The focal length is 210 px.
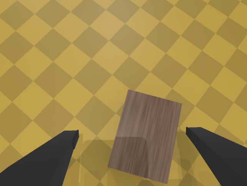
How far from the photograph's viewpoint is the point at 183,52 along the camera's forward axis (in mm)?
175

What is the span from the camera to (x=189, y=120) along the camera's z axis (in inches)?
6.25

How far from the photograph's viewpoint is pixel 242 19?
18.8 cm

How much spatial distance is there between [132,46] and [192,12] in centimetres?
6.5

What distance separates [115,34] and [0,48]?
0.312ft

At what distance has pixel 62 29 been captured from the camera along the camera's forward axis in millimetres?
175

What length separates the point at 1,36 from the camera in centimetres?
16.9

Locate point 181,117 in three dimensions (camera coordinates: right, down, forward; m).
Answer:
(0.044, 0.018, 0.159)

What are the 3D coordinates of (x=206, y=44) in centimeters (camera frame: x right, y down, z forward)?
(7.0, -4.1, 17.9)

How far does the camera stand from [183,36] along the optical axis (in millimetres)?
180

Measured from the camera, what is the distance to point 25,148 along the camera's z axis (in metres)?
0.145

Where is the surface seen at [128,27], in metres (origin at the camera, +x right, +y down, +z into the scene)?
(0.005, -0.056, 0.179)

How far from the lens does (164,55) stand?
17.3 cm

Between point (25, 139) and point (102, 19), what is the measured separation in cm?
11.5

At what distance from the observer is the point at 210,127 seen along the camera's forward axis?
0.158 m

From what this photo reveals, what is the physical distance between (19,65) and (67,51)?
3.9 centimetres
